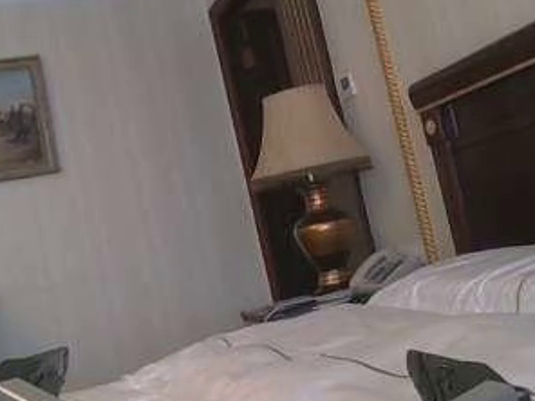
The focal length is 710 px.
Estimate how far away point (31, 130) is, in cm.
358.5
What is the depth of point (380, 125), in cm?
245.8
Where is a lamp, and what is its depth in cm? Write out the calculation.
Position in the image: (309, 145)
Edges: (267, 96), (352, 241)
Size in the image = √((352 - 267)² + (241 - 96)²) = 168 px
Actual size ≈ 59.5 cm
Distance = focal length · actual size / size in the image = 710 · 59.5 / 168 = 251.5 cm
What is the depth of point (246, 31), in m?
3.805
